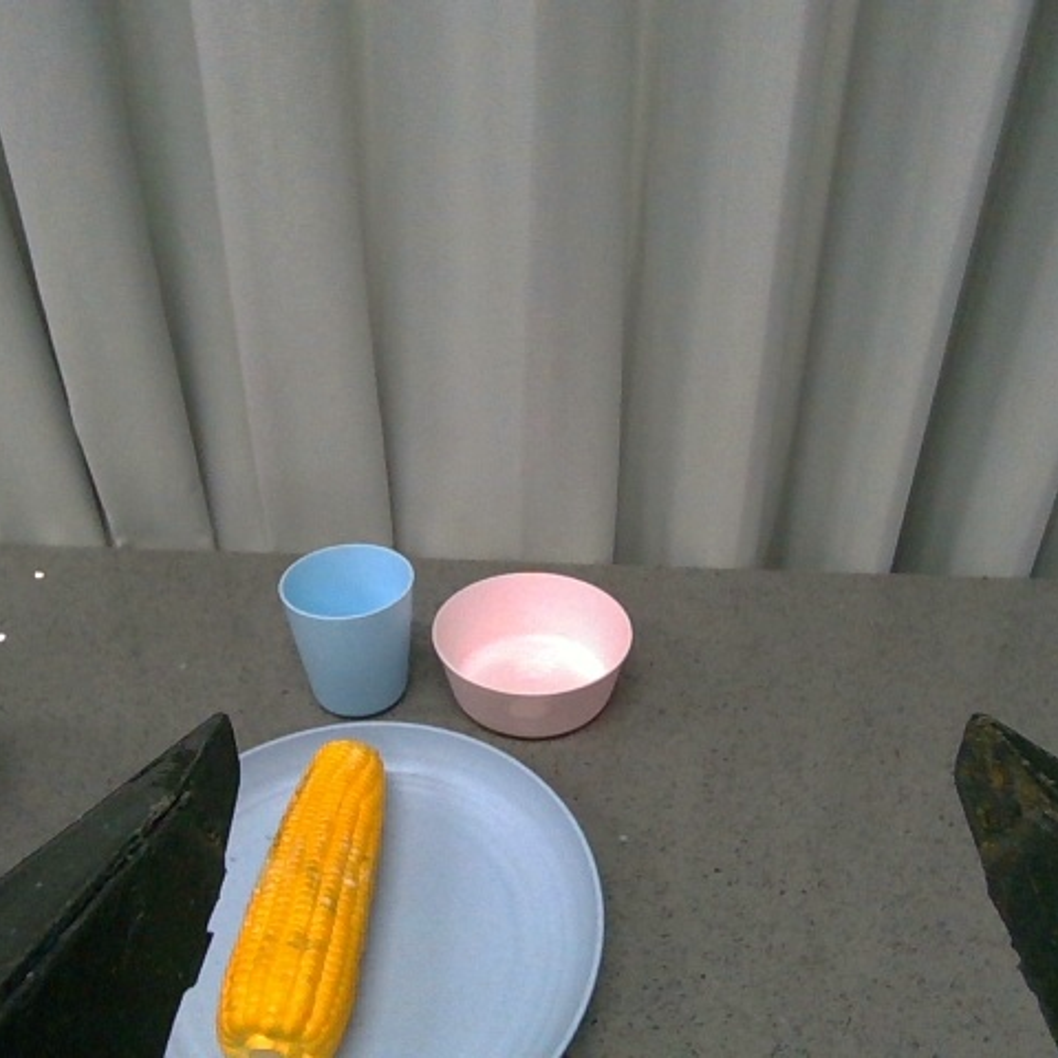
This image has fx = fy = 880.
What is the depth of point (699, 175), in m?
0.546
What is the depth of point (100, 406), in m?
0.614
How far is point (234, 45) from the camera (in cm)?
49.2
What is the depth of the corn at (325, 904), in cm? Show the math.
Real span ≈ 4.9 cm
Edges: (255, 892), (370, 913)
Apparent span = sqrt((370 - 255)^2 + (913 - 892)^2) = 117 px
Distance from the camera = focal length * real span / apparent span = 880 * 4.9 / 117 = 36.9 cm
